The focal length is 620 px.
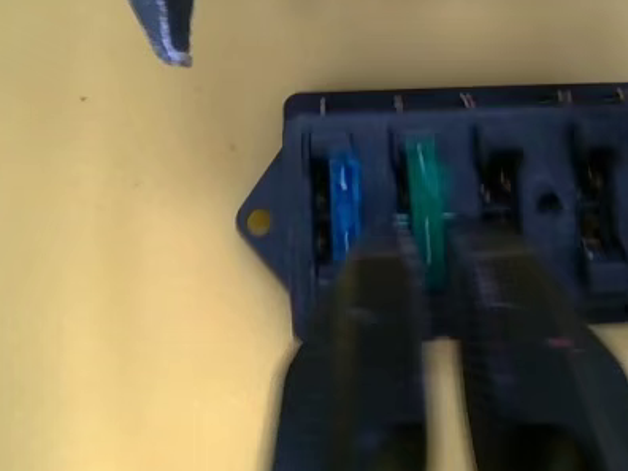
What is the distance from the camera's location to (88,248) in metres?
0.125

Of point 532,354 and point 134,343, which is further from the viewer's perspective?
point 134,343

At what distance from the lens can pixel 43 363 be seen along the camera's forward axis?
12.4 cm

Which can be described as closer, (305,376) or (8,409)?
(305,376)

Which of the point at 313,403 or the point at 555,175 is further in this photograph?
the point at 555,175

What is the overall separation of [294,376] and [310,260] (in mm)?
43

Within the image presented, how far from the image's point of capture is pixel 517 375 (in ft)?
0.209

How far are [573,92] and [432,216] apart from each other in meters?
0.044

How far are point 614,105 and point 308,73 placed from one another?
2.38 inches

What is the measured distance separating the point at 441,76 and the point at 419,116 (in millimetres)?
24

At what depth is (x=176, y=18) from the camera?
89 mm

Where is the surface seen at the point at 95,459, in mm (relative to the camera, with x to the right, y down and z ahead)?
(-40, 42, 124)

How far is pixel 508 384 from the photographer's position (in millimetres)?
63

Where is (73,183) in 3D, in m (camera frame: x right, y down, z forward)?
(-0.047, -0.010, 0.125)

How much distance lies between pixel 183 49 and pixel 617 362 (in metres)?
0.071

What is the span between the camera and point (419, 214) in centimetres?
10.5

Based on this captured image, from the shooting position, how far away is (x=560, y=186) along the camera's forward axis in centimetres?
10.7

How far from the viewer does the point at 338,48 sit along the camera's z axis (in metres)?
0.127

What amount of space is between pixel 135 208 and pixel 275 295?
0.106 ft

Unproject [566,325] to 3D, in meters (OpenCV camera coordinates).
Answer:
(0.028, 0.010, 0.067)

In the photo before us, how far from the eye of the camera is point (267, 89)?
126mm
